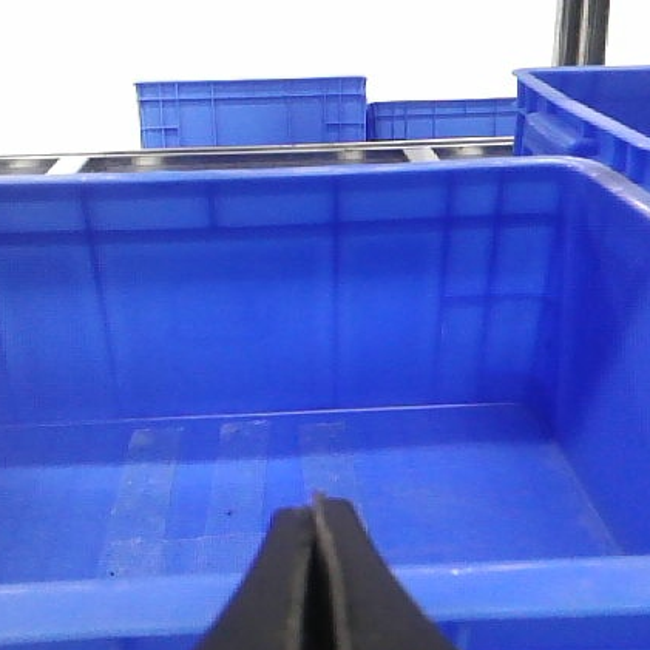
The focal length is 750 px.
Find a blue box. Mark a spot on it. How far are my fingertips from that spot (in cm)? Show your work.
Where the fingertips would meet: at (314, 560), depth ≈ 11.7 cm
Blue box: at (320, 108), depth ≈ 118.9 cm
Ahead = object depth - fingertip depth = 118.9 - 11.7 = 107.2 cm
Right of the fingertips ≈ 1.5 cm
Down from the fingertips ≈ -41.7 cm
Distance = sqrt(ahead^2 + right^2 + down^2) = sqrt(107.2^2 + 1.5^2 + (-41.7)^2) = 115.0 cm
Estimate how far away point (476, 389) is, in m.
0.46
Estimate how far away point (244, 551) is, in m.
0.37
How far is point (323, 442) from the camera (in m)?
0.44
